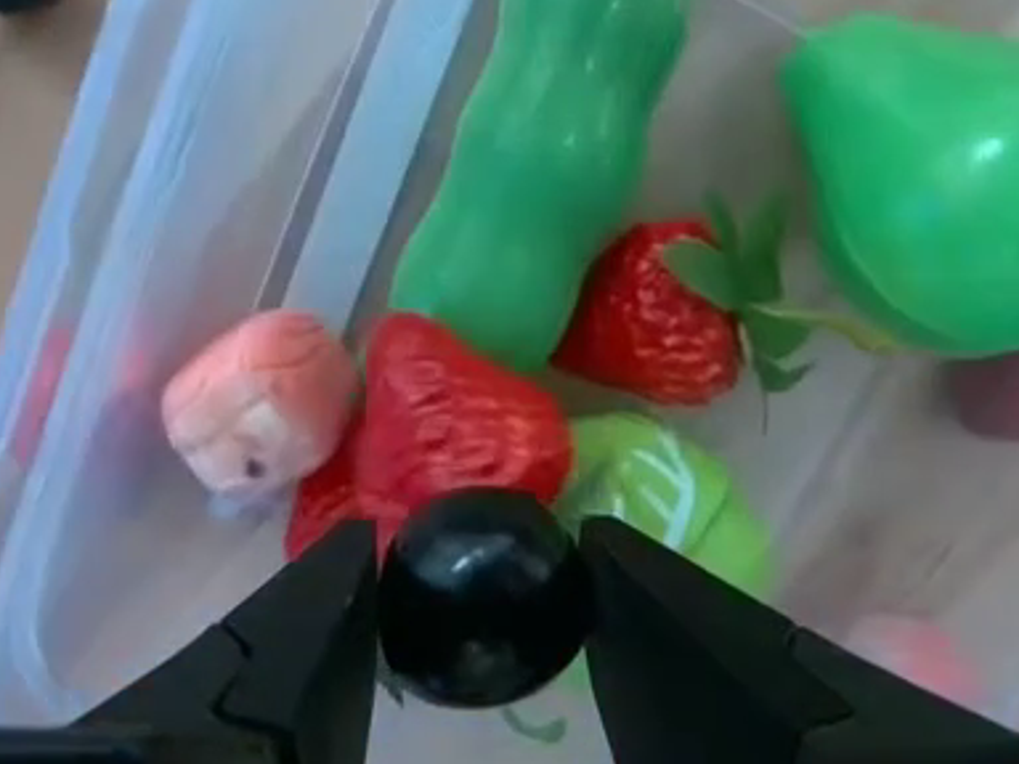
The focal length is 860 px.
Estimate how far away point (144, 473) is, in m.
0.162
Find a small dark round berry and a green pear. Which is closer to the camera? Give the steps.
Small dark round berry: pixel (481, 598), depth ≈ 9.2 cm
Green pear: pixel (980, 179), depth ≈ 12.1 cm
Comparison: 9.2 < 12.1
Answer: small dark round berry
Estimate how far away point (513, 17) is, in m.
0.123
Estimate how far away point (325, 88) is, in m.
0.146
